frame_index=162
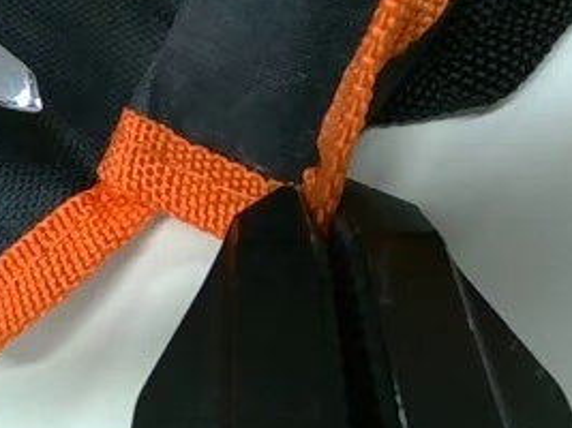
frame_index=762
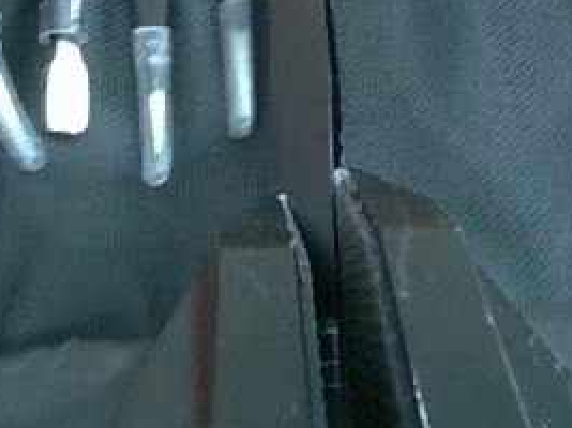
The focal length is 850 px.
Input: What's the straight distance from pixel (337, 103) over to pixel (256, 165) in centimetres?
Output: It's about 2.0 centimetres.
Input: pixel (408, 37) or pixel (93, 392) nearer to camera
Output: Pixel (93, 392) sits closer.
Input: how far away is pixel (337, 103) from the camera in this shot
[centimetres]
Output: 11.4 centimetres.
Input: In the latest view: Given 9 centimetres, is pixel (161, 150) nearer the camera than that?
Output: No
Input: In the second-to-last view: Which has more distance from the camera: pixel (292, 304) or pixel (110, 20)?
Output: Pixel (110, 20) sits farther back.
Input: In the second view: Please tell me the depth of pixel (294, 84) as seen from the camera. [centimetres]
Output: Pixel (294, 84) sits about 11.5 centimetres away.
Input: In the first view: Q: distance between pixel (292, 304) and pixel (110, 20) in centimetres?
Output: Approximately 6.0 centimetres.
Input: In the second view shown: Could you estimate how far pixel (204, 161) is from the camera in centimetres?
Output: Close to 12.8 centimetres.
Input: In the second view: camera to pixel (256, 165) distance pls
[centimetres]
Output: Looks like 12.9 centimetres.
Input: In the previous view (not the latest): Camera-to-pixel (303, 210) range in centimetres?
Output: The camera is 9.0 centimetres from pixel (303, 210).
